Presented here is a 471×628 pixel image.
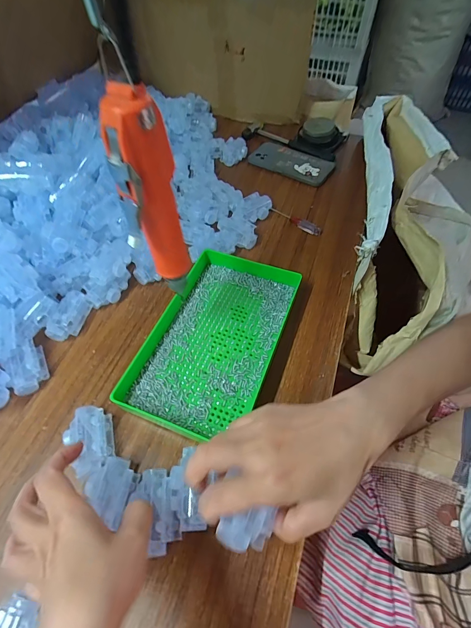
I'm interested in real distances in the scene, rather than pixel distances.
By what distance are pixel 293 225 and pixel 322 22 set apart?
1476 millimetres

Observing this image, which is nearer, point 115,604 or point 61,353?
point 115,604

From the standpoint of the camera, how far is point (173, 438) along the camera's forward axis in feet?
1.138

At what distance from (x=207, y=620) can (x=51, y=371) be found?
0.309 meters

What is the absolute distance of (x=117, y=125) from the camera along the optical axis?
0.665 ft

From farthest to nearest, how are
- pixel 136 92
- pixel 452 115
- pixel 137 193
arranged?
pixel 452 115
pixel 137 193
pixel 136 92

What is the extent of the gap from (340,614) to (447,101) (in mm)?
2278

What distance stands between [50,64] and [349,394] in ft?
2.408

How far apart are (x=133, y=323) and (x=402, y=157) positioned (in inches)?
22.06

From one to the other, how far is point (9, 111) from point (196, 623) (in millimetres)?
841

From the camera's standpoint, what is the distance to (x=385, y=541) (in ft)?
1.159

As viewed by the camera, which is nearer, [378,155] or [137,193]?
[137,193]

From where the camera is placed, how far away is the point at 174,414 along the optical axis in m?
0.354

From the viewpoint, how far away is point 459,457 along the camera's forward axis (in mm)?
358

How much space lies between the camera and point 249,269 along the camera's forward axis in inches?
17.90

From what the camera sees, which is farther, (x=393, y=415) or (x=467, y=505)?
(x=467, y=505)

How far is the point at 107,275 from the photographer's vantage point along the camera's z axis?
43.3cm

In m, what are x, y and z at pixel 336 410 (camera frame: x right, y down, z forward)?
(0.077, 0.074, 0.244)

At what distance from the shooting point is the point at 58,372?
400mm

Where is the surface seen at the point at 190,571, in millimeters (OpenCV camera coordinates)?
(-41, 233, 287)

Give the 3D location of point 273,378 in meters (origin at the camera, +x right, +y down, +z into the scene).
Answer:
(0.047, 0.079, 0.388)

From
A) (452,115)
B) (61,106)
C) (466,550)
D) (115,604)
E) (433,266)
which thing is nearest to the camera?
(115,604)

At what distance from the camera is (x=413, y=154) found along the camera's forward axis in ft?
1.975
